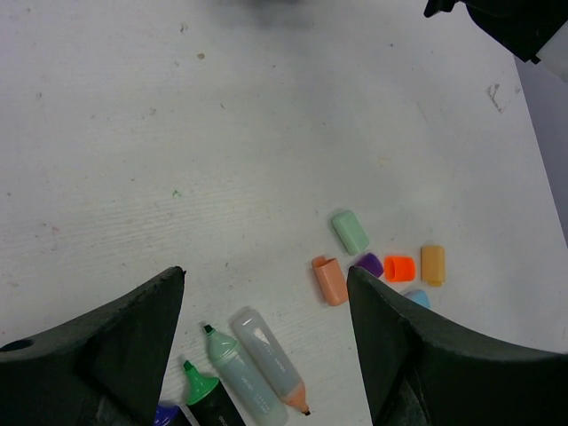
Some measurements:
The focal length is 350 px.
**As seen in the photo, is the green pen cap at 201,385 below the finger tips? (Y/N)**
Y

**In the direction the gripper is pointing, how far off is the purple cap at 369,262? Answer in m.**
0.111 metres

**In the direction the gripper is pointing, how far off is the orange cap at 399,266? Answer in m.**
0.117 metres

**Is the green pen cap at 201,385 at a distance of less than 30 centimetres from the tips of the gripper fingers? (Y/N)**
Y

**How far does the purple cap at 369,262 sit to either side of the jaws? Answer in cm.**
8.8 centimetres right

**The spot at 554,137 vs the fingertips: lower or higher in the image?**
higher

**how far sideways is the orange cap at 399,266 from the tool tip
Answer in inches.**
4.8 inches right

